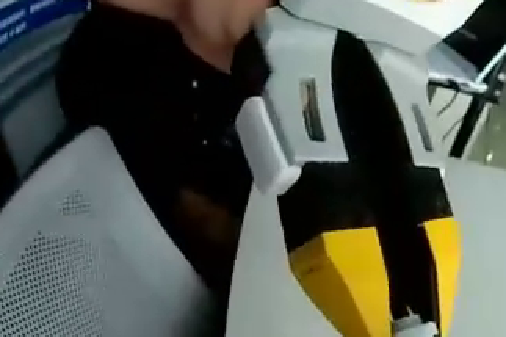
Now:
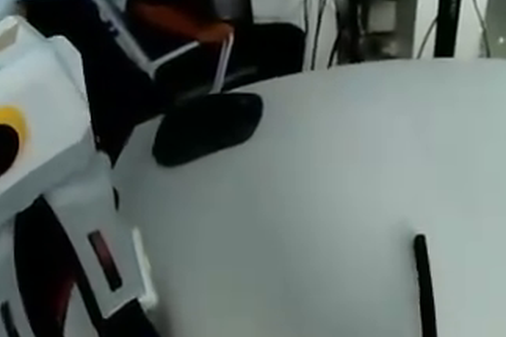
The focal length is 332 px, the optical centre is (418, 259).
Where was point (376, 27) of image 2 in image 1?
hidden
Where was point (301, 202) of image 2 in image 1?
hidden
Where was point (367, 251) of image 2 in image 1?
hidden
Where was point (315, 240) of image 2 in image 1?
hidden
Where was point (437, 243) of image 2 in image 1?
hidden
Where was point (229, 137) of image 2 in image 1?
hidden
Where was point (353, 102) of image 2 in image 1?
hidden
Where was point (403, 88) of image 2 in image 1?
hidden
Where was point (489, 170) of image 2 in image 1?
[476, 224]
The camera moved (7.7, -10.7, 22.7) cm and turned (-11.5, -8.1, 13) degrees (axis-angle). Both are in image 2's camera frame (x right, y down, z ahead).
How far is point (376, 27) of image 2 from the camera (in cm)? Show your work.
In image 1: hidden, so can't triangulate
Depth ~ 181.0 cm
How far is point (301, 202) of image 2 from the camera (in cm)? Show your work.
In image 1: hidden, so can't triangulate
Depth ~ 18.5 cm
